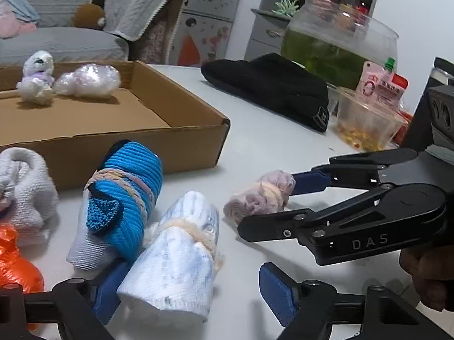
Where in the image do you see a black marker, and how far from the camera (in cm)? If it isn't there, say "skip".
skip
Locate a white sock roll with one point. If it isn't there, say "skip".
(172, 268)
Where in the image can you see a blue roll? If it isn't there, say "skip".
(122, 200)
